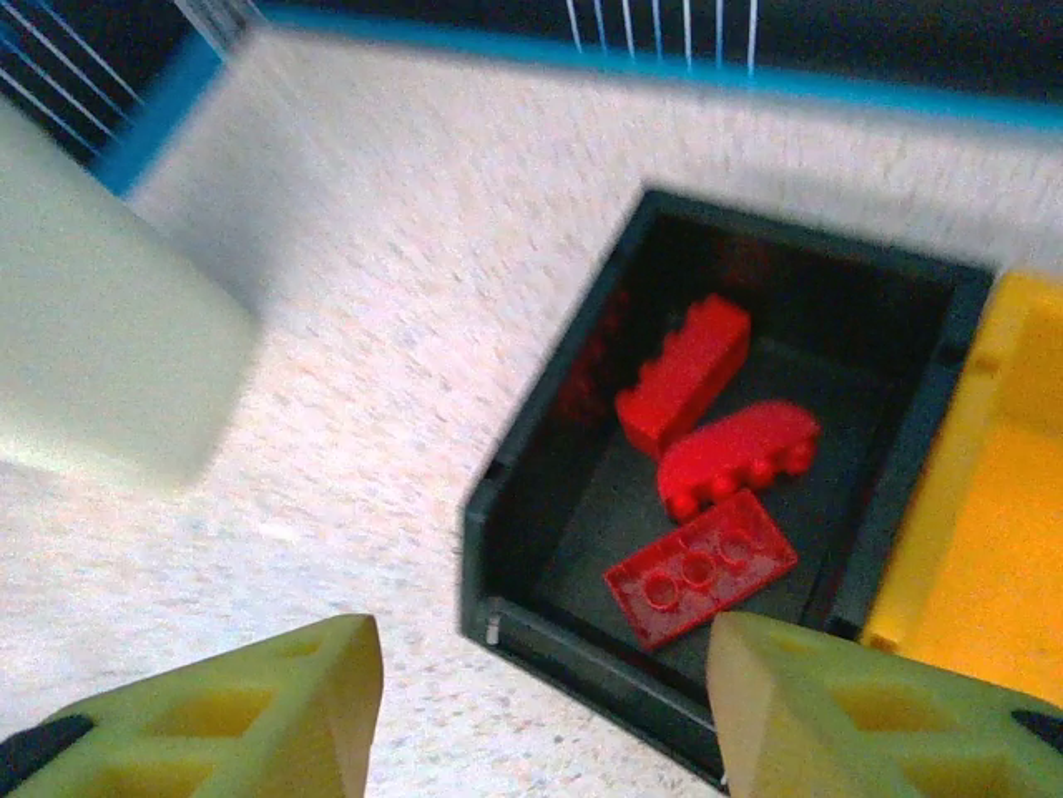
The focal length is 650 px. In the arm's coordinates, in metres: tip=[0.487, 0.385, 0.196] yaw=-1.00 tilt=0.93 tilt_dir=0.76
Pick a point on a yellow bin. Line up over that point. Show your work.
Yellow bin: pixel (969, 602)
Spot straight below the gripper: (644, 687)
Gap right in the image ≈ 0.114 m
Gap up in the image ≈ 0.028 m
Image right, in the arm's axes = (cos(yaw), sin(yaw)) = (cos(-1.00), sin(-1.00)) = (0.540, -0.841)
Image up, in the arm's axes = (-sin(yaw), cos(yaw)) = (0.841, 0.540)
Move = gap right × image right + gap up × image up = 0.114 × (0.540, -0.841) + 0.028 × (0.841, 0.540) = (0.085, -0.081) m
Target = tip + move = (0.487, 0.385) + (0.085, -0.081) = (0.572, 0.304) m
Length of the move = √(0.085² + (-0.081)²) = 0.117 m
Lined up before the move (within 0.02 m)? 0.117 ≥ 0.02, so no
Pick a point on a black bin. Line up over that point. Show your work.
Black bin: pixel (861, 325)
Spot straight below the gripper: (644, 687)
Gap right in the image ≈ 0.090 m
Gap up in the image ≈ 0.123 m
Image right, in the arm's axes = (cos(yaw), sin(yaw)) = (cos(-1.00), sin(-1.00)) = (0.540, -0.841)
Image up, in the arm's axes = (-sin(yaw), cos(yaw)) = (0.841, 0.540)
Move = gap right × image right + gap up × image up = 0.090 × (0.540, -0.841) + 0.123 × (0.841, 0.540) = (0.152, -0.009) m
Target = tip + move = (0.487, 0.385) + (0.152, -0.009) = (0.639, 0.376) m
Length of the move = √(0.152² + (-0.009)²) = 0.152 m
Lined up before the move (within 0.02 m)? 0.152 ≥ 0.02, so no
